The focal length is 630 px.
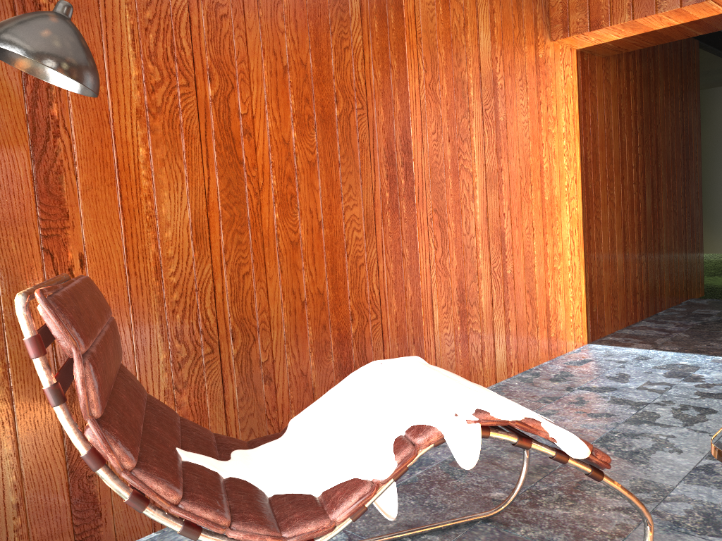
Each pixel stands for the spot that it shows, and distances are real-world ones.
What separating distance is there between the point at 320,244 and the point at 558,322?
2.06m

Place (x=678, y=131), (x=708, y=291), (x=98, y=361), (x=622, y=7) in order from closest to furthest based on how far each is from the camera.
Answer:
1. (x=98, y=361)
2. (x=622, y=7)
3. (x=678, y=131)
4. (x=708, y=291)

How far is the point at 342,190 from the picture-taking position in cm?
259

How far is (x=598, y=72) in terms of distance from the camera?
431 centimetres

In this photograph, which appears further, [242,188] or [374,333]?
[374,333]

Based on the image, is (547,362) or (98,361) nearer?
(98,361)

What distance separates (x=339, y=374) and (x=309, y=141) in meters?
0.95

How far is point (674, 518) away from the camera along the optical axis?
6.16ft

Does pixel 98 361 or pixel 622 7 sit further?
pixel 622 7

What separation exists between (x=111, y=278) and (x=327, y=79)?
1.19m

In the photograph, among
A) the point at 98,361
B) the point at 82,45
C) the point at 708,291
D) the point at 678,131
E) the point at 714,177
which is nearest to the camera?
the point at 98,361

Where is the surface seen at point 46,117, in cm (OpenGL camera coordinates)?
(-89, 43, -177)

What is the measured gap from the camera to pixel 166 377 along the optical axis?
2039 millimetres

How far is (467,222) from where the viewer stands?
3.23m

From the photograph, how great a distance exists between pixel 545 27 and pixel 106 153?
2888 mm

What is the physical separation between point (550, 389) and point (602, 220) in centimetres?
165

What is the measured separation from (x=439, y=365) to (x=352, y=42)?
1555mm

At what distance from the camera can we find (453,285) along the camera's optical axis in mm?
3151

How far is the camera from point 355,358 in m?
2.66

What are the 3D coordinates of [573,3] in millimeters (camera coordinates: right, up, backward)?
(1260, 1586, -3706)

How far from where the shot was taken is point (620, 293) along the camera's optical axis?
15.2 ft

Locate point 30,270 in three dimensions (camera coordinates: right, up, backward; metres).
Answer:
(-0.92, 0.00, -1.74)

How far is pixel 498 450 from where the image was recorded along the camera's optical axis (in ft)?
8.19
